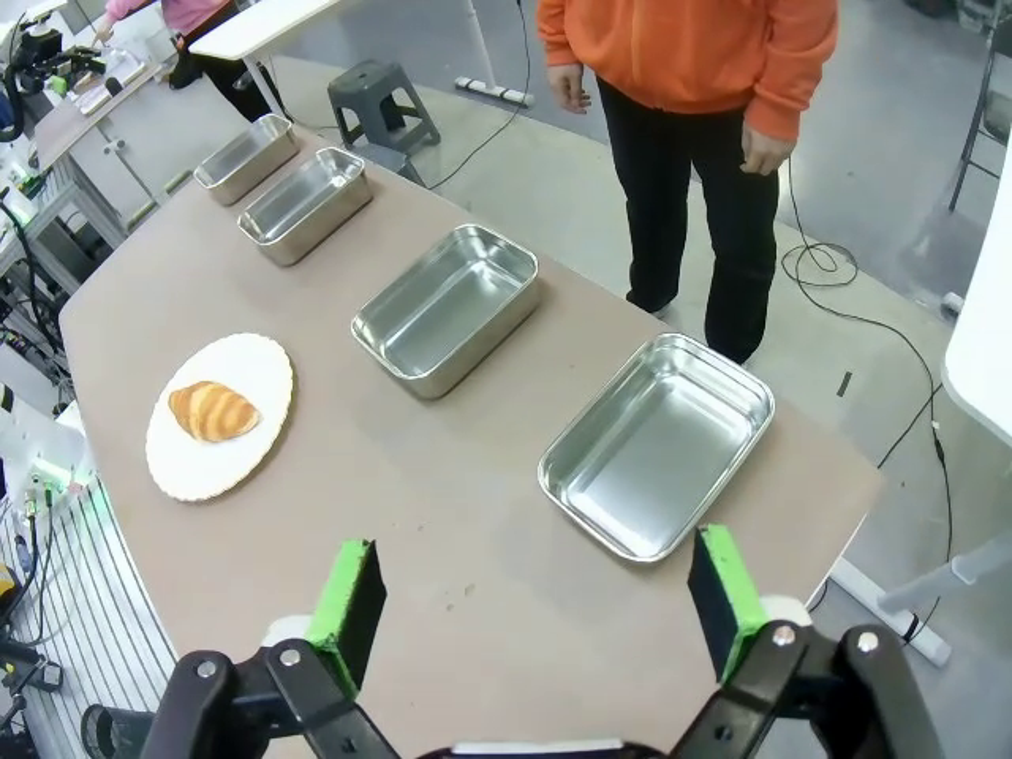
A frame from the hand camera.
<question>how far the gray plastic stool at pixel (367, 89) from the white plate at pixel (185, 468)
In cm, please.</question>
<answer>About 188.7cm.</answer>
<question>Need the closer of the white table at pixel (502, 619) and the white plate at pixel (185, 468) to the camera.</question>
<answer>The white table.</answer>
